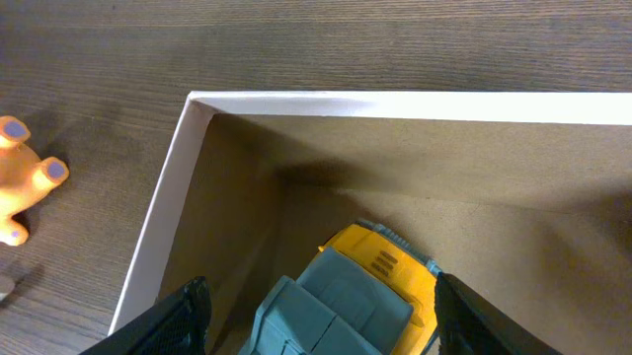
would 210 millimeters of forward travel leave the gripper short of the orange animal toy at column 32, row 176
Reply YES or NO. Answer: NO
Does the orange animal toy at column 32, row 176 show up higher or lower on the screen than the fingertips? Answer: Higher
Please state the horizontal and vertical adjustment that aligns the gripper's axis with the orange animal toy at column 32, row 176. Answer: Left 221 millimeters, down 32 millimeters
